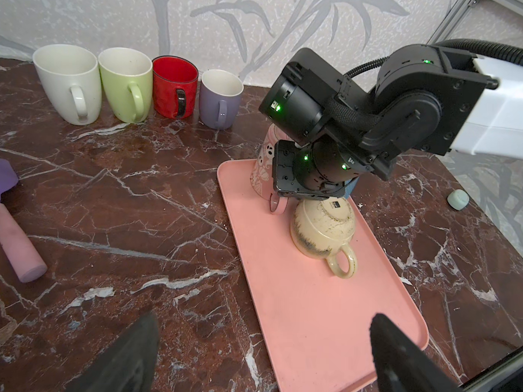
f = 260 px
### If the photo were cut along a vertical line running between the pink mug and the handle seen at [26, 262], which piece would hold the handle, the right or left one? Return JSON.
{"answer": "left"}

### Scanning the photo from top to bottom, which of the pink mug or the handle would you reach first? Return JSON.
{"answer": "the pink mug"}

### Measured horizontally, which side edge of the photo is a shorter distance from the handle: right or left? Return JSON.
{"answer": "left"}

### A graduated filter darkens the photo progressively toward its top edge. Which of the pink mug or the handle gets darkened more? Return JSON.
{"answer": "the pink mug"}

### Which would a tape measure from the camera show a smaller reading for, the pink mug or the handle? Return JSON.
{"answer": "the handle"}

